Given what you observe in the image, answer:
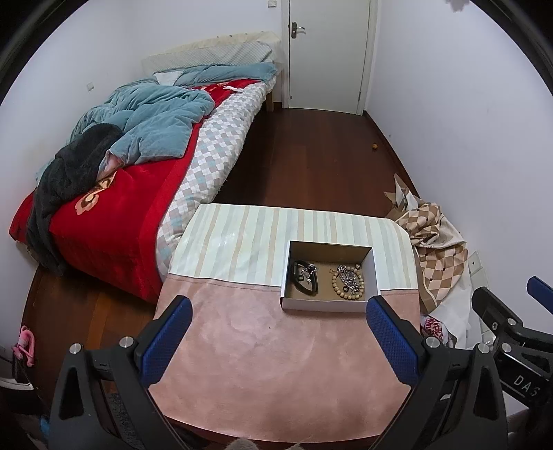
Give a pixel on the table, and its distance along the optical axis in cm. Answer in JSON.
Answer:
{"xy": [241, 346], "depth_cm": 36.0}

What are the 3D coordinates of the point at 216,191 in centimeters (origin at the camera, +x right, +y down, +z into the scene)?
(-20.5, -14.4, 67.9)

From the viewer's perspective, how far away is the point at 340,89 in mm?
1835

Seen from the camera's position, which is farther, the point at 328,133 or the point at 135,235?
the point at 328,133

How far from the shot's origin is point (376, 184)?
1.311 meters

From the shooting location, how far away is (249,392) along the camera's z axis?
30.6cm

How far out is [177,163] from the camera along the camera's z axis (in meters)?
0.625

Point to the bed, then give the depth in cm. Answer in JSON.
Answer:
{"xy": [114, 221], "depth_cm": 47.0}

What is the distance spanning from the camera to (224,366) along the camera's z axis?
1.097 ft

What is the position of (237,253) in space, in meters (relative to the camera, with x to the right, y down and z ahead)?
(-0.092, 0.043, 0.483)

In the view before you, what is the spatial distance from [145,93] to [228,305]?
112.8cm

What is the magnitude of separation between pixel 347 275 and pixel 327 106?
2267 millimetres

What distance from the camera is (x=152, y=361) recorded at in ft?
0.210

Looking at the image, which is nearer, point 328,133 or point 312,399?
point 312,399

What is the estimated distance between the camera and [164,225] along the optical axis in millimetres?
489

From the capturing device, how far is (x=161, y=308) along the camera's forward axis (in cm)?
39.7

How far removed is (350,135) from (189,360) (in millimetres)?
1991

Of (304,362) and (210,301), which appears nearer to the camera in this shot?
(304,362)

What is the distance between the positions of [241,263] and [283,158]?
117.9 cm
